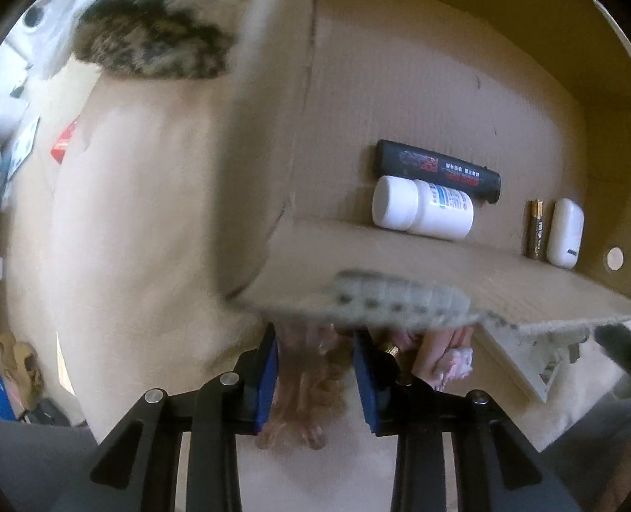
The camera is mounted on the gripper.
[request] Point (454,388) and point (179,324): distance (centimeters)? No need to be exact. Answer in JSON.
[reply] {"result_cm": 15}
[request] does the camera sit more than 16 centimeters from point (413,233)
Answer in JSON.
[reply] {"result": false}
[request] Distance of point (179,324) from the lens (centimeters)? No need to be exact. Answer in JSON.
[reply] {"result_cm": 11}
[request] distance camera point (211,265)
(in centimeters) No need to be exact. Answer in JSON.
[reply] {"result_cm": 11}
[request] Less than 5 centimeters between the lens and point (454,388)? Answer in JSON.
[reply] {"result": false}
